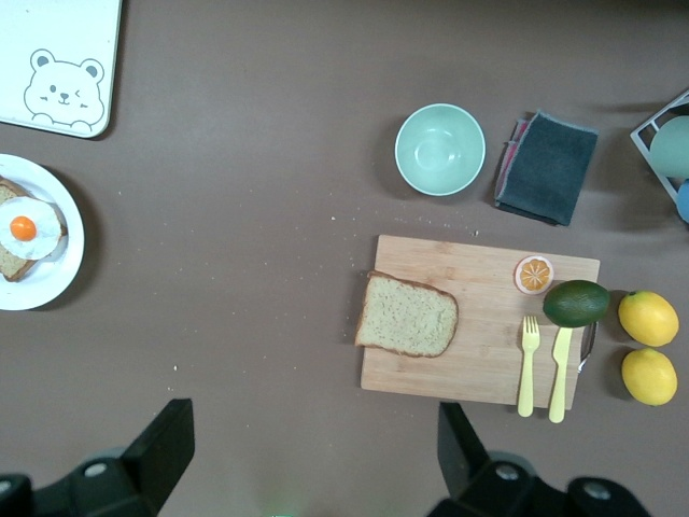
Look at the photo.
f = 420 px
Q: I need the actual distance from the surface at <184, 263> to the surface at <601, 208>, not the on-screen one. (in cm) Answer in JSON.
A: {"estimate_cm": 62.6}
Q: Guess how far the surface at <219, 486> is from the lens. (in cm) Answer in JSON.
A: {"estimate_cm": 67.7}
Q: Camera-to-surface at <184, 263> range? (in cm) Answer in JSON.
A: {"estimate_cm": 63.0}
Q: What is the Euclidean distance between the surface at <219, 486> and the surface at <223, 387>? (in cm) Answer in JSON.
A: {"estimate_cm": 17.2}
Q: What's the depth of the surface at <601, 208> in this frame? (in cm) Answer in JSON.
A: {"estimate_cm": 60.9}
